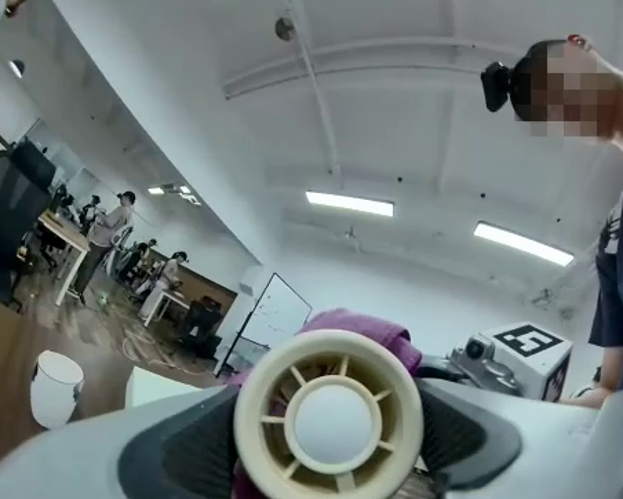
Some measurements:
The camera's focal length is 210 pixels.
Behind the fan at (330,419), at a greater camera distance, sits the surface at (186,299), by 3.64 meters.
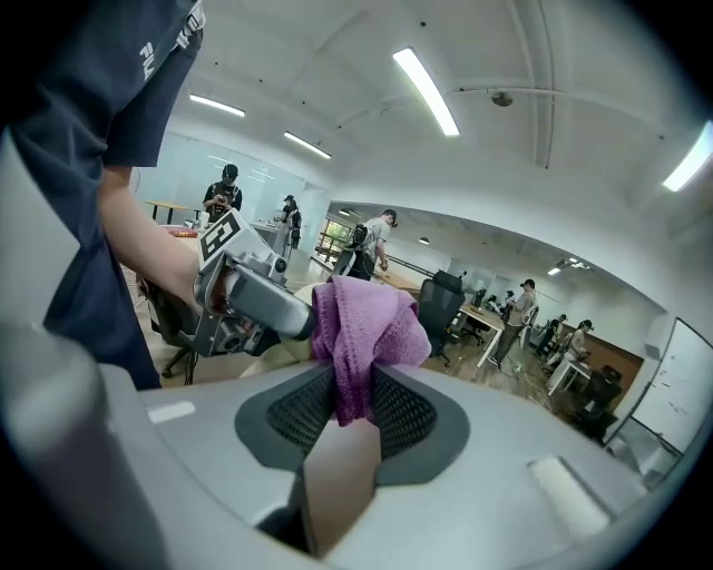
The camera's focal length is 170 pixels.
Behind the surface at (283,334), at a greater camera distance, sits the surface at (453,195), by 2.52 meters.
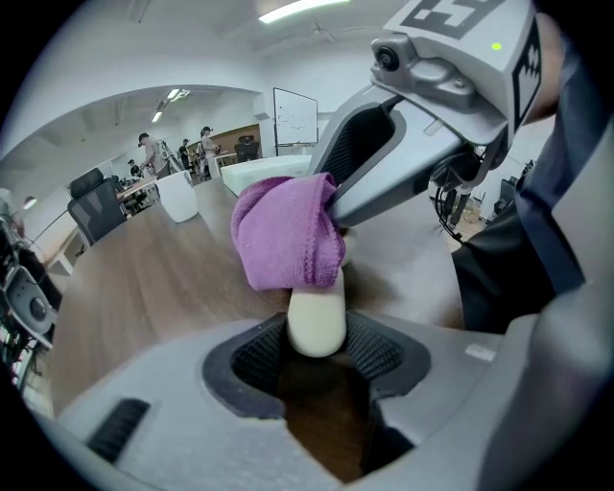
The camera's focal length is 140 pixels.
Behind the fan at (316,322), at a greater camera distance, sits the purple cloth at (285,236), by 0.03 meters.
